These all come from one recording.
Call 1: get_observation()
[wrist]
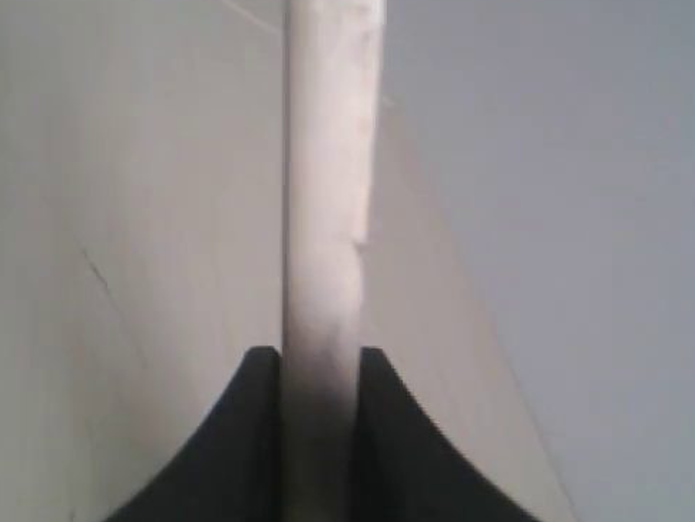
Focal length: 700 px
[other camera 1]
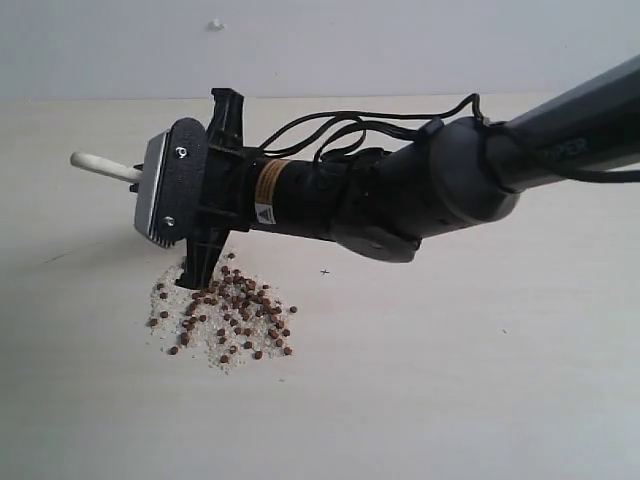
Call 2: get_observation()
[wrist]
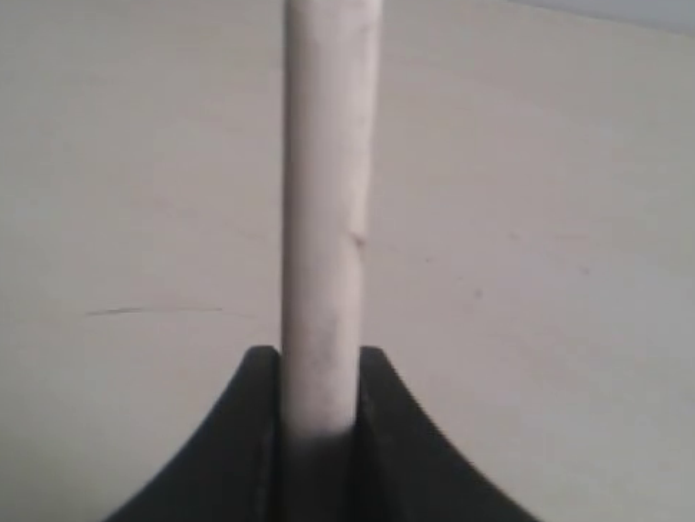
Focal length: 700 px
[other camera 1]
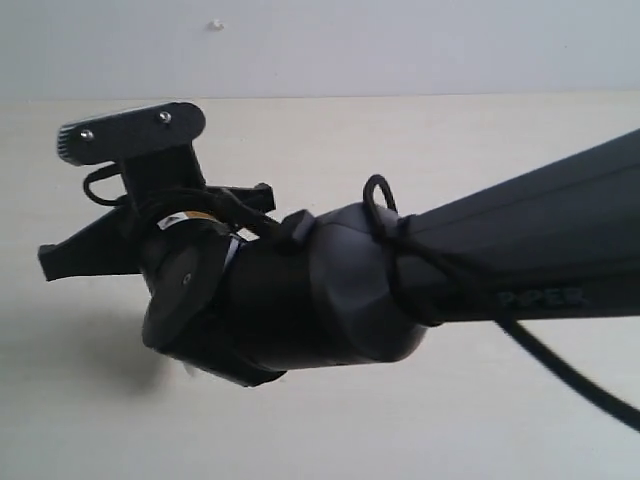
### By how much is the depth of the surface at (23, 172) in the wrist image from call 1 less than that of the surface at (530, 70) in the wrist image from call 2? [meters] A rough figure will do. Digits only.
0.13

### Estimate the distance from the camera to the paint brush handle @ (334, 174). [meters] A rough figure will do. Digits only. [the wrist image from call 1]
0.08

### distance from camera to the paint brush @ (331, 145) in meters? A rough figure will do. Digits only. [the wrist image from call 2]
0.08

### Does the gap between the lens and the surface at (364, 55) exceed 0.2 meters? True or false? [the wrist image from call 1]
false

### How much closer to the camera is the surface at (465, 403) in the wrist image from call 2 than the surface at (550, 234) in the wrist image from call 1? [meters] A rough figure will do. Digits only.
0.26

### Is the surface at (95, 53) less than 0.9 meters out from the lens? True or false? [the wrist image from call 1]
true

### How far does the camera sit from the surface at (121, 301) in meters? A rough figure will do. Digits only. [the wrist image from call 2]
0.33

